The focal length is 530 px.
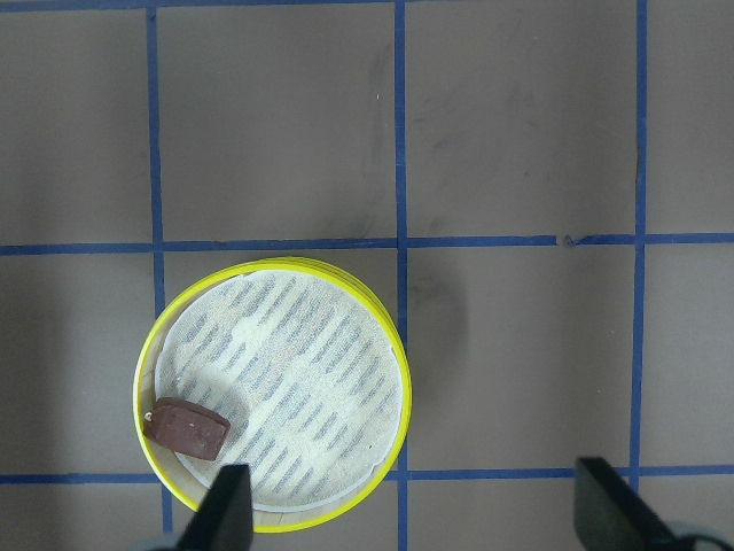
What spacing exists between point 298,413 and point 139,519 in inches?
9.65

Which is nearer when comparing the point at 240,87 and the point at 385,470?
the point at 385,470

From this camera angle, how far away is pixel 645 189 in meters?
0.53

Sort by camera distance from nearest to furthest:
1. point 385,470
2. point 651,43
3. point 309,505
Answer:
point 385,470, point 309,505, point 651,43

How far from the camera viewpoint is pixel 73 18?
20.29 inches

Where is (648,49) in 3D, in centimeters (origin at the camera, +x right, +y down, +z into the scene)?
(26.9, -21.7, 51.6)

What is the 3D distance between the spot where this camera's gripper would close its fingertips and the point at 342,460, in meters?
0.32

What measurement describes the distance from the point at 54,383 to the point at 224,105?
0.33 meters

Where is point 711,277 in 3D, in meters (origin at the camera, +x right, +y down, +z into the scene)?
(0.339, 0.005, 0.530)

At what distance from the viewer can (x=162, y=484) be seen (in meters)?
0.55

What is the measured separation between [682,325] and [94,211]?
60.2 cm

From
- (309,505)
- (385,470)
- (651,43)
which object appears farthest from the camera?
(651,43)

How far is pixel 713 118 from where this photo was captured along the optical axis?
0.52m

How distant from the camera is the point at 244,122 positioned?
52.2 centimetres

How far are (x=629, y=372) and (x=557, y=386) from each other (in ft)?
0.24

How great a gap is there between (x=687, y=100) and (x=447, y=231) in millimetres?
268

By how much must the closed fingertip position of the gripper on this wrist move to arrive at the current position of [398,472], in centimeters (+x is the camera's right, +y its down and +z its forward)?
(1.5, 14.6, 38.6)

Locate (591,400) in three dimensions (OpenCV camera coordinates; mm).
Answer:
(222, 131, 540)

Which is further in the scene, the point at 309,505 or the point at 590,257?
the point at 590,257

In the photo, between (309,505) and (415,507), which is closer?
(309,505)

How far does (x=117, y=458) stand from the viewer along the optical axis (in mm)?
545

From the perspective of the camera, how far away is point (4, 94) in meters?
0.52

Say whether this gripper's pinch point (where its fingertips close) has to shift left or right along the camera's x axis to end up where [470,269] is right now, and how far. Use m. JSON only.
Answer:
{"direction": "right", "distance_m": 0.086}

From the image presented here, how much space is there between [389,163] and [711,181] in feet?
1.05

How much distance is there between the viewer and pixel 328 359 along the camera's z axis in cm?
45.1

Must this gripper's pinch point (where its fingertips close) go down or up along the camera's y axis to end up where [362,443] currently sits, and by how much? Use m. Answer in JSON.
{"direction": "down", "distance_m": 0.087}

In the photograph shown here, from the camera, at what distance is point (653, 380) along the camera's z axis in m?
0.54
